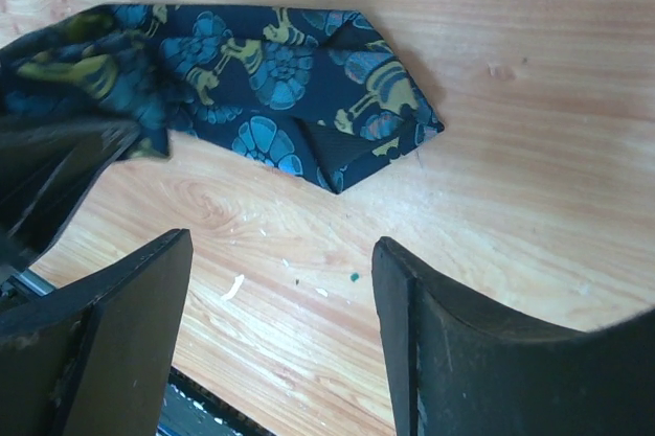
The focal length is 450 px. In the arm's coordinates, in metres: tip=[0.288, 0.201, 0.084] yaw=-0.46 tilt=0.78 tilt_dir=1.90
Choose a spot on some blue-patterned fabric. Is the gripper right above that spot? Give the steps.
Blue-patterned fabric: pixel (280, 82)
Where the gripper would land: (372, 182)
Offset right in the image: about -0.042 m
Offset up in the image: about 0.043 m
Image right, in the arm's axes = (cos(yaw), sin(yaw)) = (cos(-0.46), sin(-0.46)) = (0.896, -0.444)
Image up, in the arm's axes = (-sin(yaw), cos(yaw)) = (0.444, 0.896)
Move = offset right * image right + offset up * image up = -0.042 * (0.896, -0.444) + 0.043 * (0.444, 0.896) = (-0.019, 0.057) m
New position = tip + move = (0.288, 0.201) + (-0.019, 0.057) = (0.269, 0.258) m
Length of the move = sqrt((-0.019)^2 + 0.057^2) = 0.060 m
Lined up (within 0.02 m)? 0.060 >= 0.02, so no
